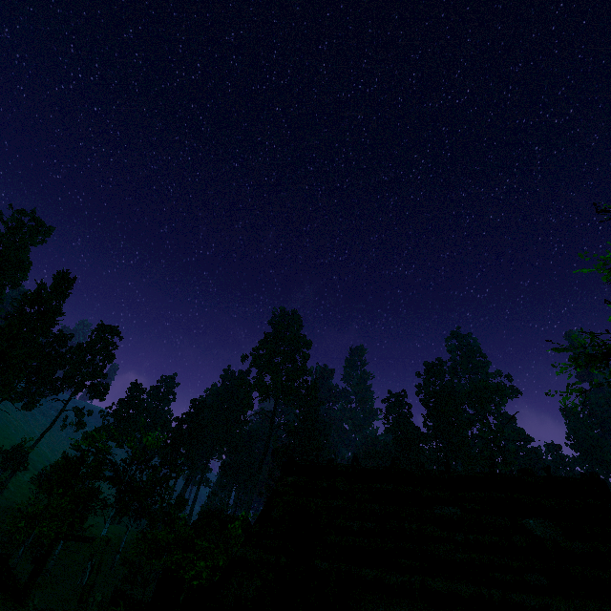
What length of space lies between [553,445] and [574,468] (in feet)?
19.4

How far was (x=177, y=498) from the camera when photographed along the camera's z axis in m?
41.1

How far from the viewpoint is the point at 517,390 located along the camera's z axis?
69438mm

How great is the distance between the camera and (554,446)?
78312 millimetres

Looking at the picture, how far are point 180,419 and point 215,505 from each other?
1290 inches

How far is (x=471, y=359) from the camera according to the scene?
245ft

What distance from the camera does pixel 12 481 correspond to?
178 ft

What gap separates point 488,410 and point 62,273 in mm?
92004

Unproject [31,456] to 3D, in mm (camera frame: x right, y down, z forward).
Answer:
(-60588, 33403, 67438)

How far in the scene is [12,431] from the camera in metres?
74.6

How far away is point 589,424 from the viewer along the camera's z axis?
72.0m

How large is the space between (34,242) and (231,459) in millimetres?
60646

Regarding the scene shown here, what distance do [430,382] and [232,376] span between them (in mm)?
47685

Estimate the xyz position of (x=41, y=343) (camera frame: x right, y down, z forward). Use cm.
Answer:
(-4496, 642, 5203)

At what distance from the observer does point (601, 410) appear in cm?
7931

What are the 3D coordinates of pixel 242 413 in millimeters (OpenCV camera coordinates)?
(-14507, 25138, 70875)

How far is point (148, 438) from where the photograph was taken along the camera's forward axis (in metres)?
35.0
